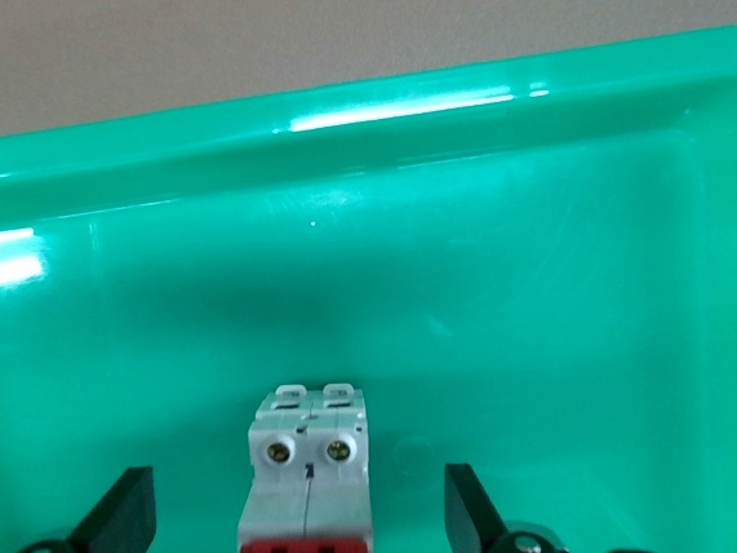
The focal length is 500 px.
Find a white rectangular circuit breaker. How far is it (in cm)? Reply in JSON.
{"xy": [307, 499], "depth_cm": 14.1}
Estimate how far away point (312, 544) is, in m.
0.130
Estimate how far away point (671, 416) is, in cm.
18.8
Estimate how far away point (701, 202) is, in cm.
17.1
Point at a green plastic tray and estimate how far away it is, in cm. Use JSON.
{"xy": [303, 150], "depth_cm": 16.4}
